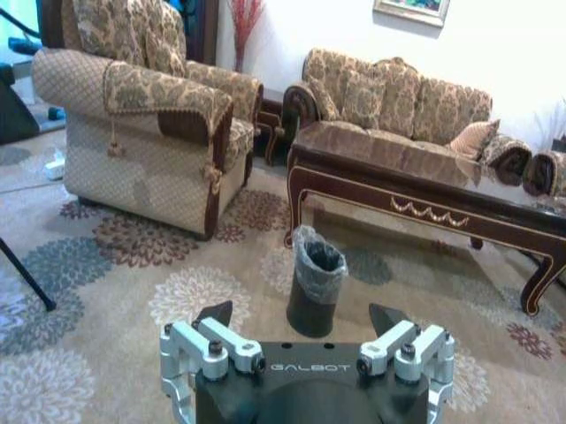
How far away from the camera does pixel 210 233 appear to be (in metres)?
1.740

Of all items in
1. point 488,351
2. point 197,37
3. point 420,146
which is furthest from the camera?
point 197,37

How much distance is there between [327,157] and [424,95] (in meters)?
2.089

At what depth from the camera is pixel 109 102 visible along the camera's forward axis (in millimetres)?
1419

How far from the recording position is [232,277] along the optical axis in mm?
1531

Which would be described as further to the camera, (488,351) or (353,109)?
(353,109)

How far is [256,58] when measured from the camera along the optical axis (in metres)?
3.538

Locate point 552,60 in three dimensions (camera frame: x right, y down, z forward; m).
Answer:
(2.913, -1.240, 3.142)

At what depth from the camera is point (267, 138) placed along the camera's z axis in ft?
9.628

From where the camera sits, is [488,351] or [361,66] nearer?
[488,351]

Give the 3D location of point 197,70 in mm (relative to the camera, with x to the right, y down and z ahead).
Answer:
(-712, -842, 2265)

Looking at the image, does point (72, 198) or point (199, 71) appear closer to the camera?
point (72, 198)

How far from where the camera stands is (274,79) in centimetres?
356.8

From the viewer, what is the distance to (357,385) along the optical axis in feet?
0.390

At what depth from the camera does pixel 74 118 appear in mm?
1619

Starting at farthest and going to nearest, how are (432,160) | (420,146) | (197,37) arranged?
(197,37) > (420,146) > (432,160)

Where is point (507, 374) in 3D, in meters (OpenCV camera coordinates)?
(1.045, 0.586, 1.344)

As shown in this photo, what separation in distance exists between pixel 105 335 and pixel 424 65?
3.610m

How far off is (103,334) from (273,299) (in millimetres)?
739

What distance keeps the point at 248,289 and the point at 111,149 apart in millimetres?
887

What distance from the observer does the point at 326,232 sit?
6.951ft

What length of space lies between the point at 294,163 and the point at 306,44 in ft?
7.263

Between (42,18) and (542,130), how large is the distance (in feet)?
15.168
